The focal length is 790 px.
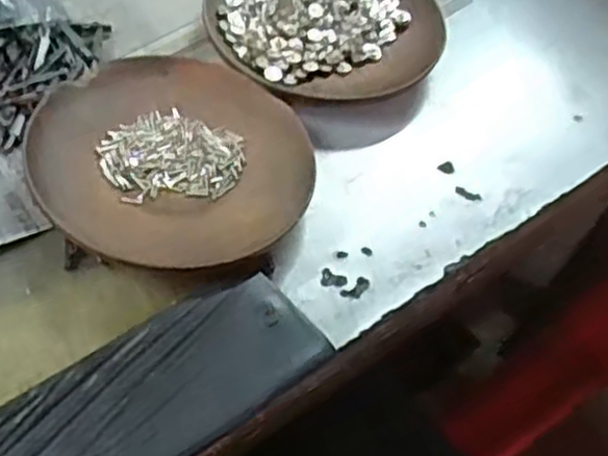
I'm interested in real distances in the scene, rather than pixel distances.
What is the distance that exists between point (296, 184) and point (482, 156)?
9.5 centimetres

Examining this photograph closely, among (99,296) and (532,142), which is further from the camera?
(532,142)

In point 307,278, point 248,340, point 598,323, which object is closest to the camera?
point 248,340

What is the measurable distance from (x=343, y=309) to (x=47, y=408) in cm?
11.7

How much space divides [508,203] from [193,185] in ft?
0.45

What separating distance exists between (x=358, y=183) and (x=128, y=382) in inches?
5.49

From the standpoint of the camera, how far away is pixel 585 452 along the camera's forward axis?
895 mm

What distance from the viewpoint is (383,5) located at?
403 mm

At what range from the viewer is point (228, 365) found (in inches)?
10.74

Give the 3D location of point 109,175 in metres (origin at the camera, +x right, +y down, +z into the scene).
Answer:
(-0.079, -0.021, 0.315)

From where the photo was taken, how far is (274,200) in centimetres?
31.9

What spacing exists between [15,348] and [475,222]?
19.4 cm

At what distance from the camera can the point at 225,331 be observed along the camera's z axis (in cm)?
28.0

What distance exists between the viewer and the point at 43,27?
1.198 ft

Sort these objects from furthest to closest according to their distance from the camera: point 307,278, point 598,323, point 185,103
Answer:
point 598,323
point 185,103
point 307,278

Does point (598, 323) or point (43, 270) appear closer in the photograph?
point (43, 270)

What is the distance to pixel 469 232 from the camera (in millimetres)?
340

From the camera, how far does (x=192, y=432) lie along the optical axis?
25.8cm

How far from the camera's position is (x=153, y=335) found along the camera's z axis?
0.28 m

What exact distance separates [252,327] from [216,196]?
65mm

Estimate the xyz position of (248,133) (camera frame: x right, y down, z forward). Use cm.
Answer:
(-2.4, -4.1, 34.1)

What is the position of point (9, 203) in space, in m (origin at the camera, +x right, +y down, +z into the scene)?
(-0.119, -0.010, 0.308)

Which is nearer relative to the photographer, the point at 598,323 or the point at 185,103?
the point at 185,103
